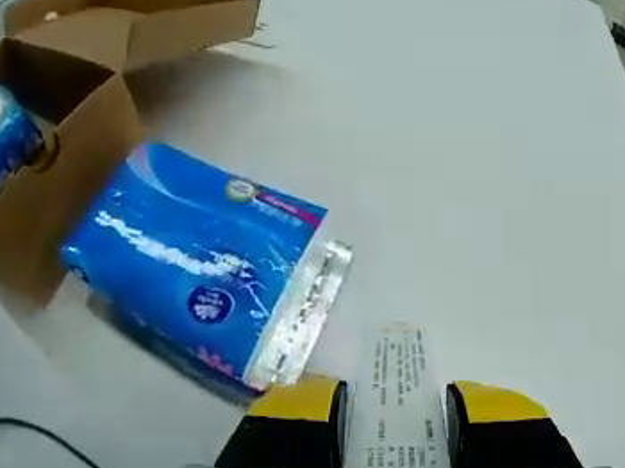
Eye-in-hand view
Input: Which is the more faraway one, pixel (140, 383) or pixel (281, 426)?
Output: Pixel (140, 383).
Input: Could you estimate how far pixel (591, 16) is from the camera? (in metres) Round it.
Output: 0.50 m.
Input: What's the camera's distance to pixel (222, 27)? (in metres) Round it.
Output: 0.28 m.
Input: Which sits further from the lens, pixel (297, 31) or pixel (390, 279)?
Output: Pixel (297, 31).
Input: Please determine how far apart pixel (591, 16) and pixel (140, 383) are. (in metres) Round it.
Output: 0.88 m.
